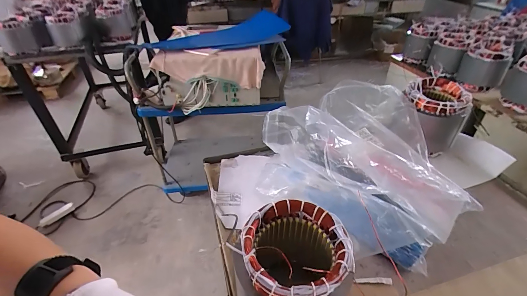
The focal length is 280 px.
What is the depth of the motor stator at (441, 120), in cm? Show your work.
Edges: (418, 78), (447, 149)
Real size ≈ 19.7 cm
Size in the image = √((447 - 418)² + (149 - 78)²) = 77 px
Distance = focal length · real size / size in the image = 280 · 19.7 / 77 = 71.6 cm
